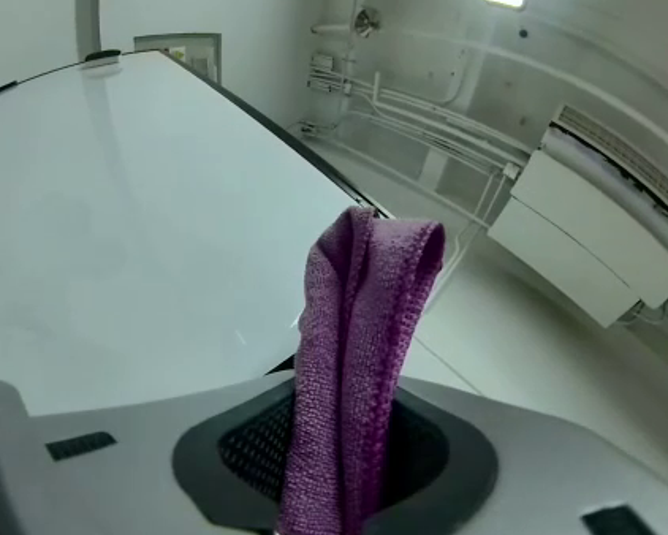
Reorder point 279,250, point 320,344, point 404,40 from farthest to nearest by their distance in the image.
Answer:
point 404,40
point 279,250
point 320,344

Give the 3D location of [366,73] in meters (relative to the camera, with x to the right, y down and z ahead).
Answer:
(0.259, -1.592, 1.615)

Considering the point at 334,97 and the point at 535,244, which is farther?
the point at 334,97

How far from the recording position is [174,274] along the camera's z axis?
16.5 centimetres

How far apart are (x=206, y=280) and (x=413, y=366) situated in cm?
91.2

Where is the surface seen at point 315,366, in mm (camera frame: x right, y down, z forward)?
(-7, 38, 90)

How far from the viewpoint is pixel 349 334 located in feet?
0.301

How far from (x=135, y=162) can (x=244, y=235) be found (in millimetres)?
194

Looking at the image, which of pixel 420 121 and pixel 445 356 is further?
pixel 420 121

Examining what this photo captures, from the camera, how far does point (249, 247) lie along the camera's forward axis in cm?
19.2

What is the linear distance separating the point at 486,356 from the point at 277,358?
3.714 ft

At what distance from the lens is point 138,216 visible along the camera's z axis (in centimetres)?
18.7

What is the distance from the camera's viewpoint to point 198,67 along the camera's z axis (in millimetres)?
1226

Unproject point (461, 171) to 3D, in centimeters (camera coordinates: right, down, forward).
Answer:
(94.0, -70.2, 155.5)

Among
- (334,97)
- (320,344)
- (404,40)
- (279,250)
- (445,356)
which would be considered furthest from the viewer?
(334,97)

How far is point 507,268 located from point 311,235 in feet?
5.637

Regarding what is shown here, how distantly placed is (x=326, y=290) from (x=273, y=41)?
2.250 m

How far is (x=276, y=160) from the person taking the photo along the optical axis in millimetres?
282

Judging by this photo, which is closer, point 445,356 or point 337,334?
point 337,334

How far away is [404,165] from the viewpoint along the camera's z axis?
5.995 feet

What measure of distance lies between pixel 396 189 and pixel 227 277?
1867mm

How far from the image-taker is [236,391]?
3.27 inches

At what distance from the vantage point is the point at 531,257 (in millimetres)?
1109
